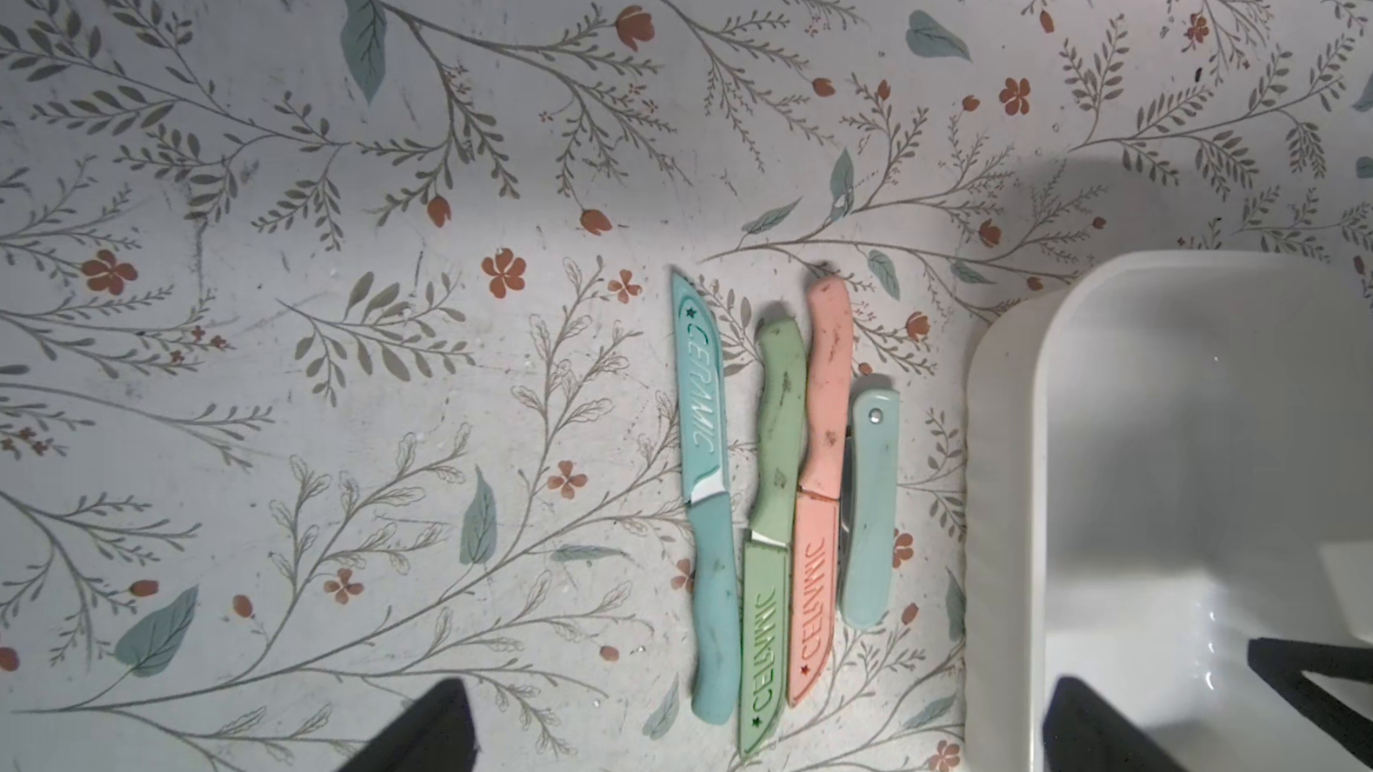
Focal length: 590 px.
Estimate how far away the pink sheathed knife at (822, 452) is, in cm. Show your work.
Real size ≈ 16.6 cm
Edges: (809, 689), (833, 275)
Apparent size = √((833 - 809)² + (689 - 275)²) = 415 px
Depth = focal length · real size / apparent size = 590 · 16.6 / 415 = 23.6 cm
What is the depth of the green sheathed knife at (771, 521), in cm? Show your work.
Real size ≈ 17.1 cm
Edges: (757, 747), (785, 318)
Apparent size = √((785 - 757)² + (747 - 318)²) = 430 px
Depth = focal length · real size / apparent size = 590 · 17.1 / 430 = 23.5 cm
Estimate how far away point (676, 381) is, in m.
0.241
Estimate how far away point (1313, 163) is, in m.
0.302
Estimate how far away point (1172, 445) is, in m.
0.285
